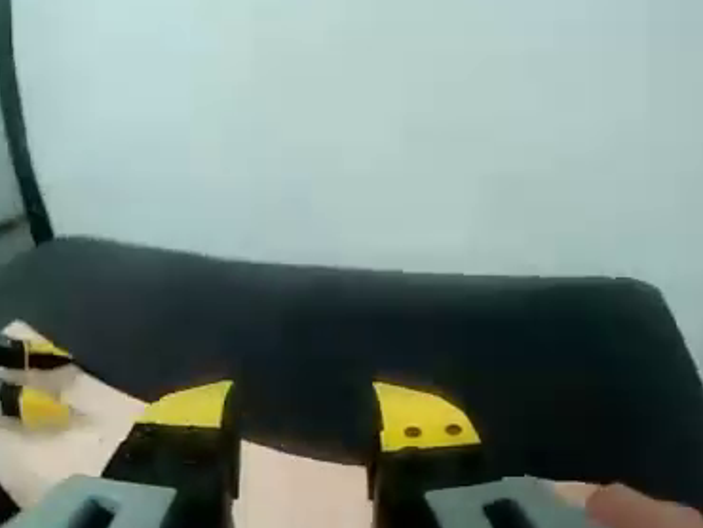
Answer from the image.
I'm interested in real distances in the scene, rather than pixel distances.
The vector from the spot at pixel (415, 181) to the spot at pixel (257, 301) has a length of two hundred forty-eight millimetres.
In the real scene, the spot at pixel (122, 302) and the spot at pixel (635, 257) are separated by seven hundred three millimetres, point to point.
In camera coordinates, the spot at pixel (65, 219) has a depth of eight hundred fourteen millimetres.
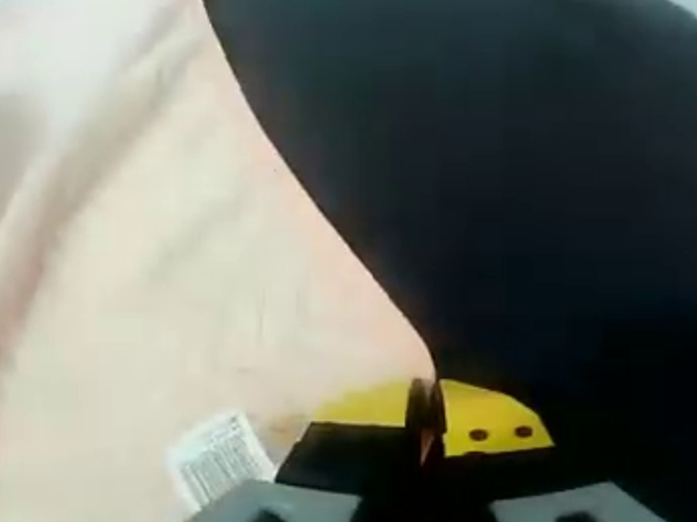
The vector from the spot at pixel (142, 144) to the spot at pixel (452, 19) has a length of one hundred eighty-six millimetres.
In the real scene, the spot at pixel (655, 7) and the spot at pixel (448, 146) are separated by two hundred forty-three millimetres, point to point.
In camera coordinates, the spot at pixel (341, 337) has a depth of one hundred thirty-seven millimetres.
